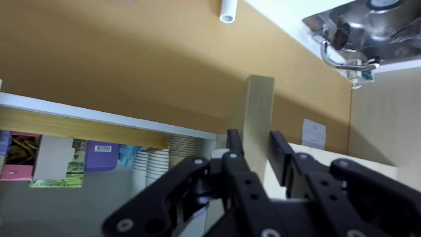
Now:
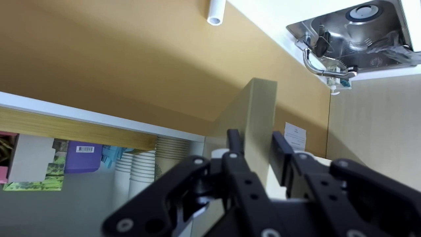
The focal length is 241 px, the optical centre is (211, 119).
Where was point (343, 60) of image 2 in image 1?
[365, 52]
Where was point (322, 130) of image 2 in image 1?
[343, 126]
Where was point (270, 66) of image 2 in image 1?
[285, 61]
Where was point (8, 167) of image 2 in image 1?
[33, 166]
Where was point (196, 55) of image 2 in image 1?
[209, 53]
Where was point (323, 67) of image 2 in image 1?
[343, 61]
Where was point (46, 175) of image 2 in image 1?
[67, 173]
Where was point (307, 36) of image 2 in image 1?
[324, 28]
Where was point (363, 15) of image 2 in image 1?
[386, 2]
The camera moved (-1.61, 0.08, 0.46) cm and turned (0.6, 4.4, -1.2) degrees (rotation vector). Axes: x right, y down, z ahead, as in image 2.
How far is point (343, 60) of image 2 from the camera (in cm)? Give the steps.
Same point in image 1: (365, 52)
Lens distortion: small
Without the rotation = (365, 52) rotated by (-0.6, -4.4, 1.2) degrees = (341, 61)
Shift in x = 341 − 343 = -2 px, too small to triangulate
Estimated depth ≈ 176.1 cm
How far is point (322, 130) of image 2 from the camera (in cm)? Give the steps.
Same point in image 1: (343, 126)
Lens distortion: small
Without the rotation = (343, 126) rotated by (-0.6, -4.4, 1.2) degrees = (320, 131)
Shift in x = 320 − 322 = -2 px, too small to triangulate
Estimated depth ≈ 188.5 cm
